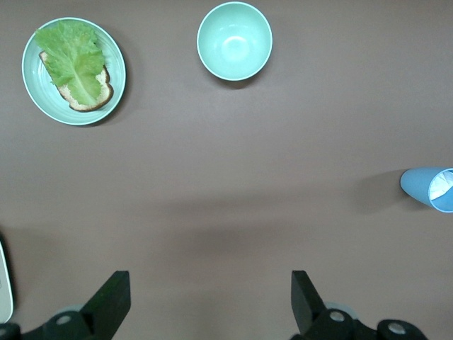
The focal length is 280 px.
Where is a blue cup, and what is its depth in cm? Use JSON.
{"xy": [428, 184], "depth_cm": 48.6}
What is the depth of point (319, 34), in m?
0.54
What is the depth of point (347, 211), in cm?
58.8
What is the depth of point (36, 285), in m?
0.62
